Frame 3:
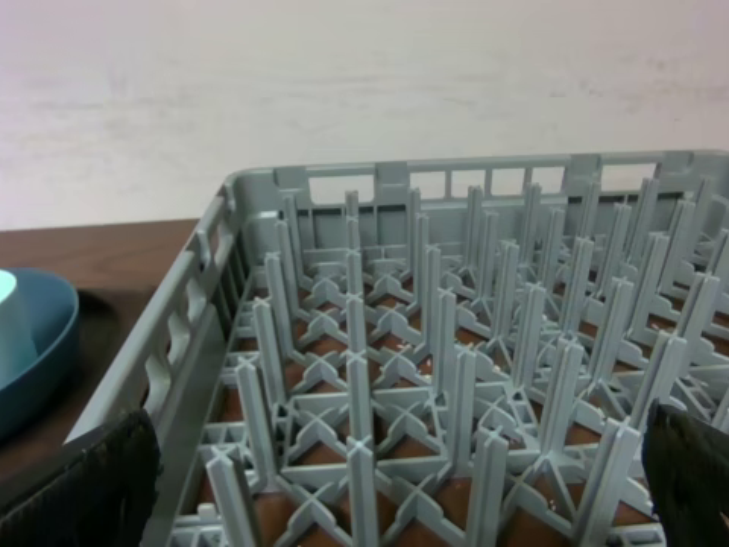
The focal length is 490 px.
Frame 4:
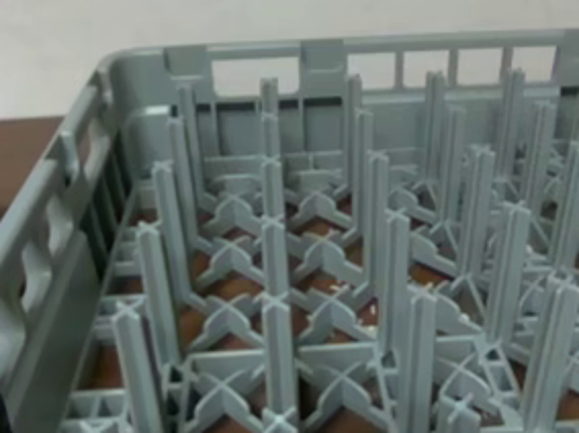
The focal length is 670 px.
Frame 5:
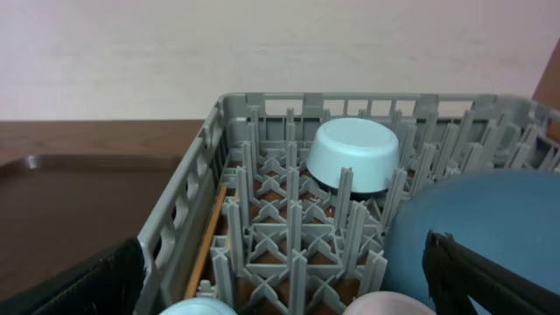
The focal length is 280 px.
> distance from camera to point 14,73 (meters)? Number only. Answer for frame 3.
0.518
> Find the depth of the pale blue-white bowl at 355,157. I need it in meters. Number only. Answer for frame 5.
0.309
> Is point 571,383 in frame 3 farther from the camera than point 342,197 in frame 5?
no
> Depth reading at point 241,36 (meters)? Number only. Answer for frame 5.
0.541
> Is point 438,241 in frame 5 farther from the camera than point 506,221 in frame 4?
no
